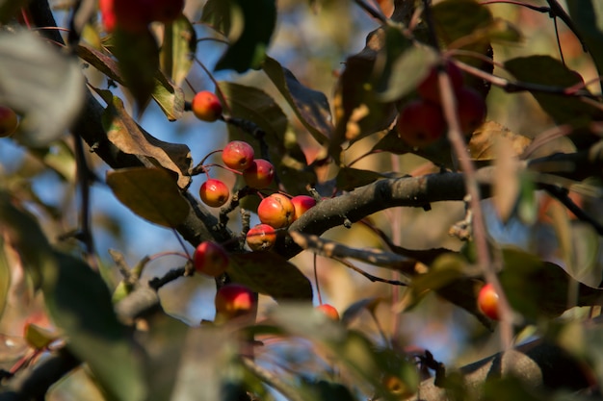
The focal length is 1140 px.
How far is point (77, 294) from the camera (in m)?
0.315
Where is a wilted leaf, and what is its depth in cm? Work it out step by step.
Location: (359, 98)
Opposite edges: (337, 162), (374, 31)
Span in the image = sqrt((374 - 337)^2 + (162 - 31)^2) = 136 px
Physical span: about 4.4 cm
Depth = focal length * physical span / span in the image = 1140 * 4.4 / 136 = 36.9 cm
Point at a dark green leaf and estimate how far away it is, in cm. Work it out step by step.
Location: (160, 82)
Opposite edges: (78, 48), (183, 106)
Span in the image = sqrt((183 - 78)^2 + (106 - 48)^2) = 120 px
Physical span: about 4.7 cm
Depth = focal length * physical span / span in the image = 1140 * 4.7 / 120 = 44.6 cm
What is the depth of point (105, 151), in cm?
45.6
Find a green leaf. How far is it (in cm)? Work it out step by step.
Location: (273, 130)
Opposite edges: (227, 82), (305, 192)
Span in the image = sqrt((305 - 227)^2 + (192 - 82)^2) = 135 px
Physical span: about 6.2 cm
Depth = focal length * physical span / span in the image = 1140 * 6.2 / 135 = 52.4 cm
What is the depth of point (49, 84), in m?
0.305
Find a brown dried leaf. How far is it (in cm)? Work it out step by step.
Location: (144, 140)
Opposite edges: (100, 93), (190, 177)
Span in the image = sqrt((190 - 100)^2 + (177 - 93)^2) = 123 px
Physical span: about 4.7 cm
Depth = focal length * physical span / span in the image = 1140 * 4.7 / 123 = 43.6 cm
